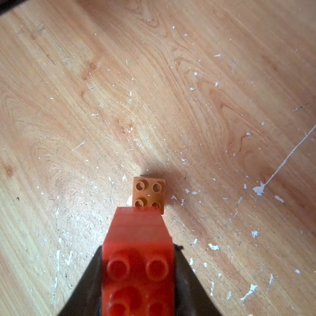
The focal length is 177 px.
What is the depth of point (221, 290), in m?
0.19
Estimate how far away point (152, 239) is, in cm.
7.8
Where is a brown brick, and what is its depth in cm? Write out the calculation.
Location: (148, 193)
Edge pixels: (132, 193), (165, 196)
Span in the image = √((165 − 132)² + (196 − 193)²) = 33 px
Real span ≈ 3.3 cm
Distance = focal length × real span ÷ span in the image = 177 × 3.3 ÷ 33 = 17.7 cm
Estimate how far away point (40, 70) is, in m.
0.25
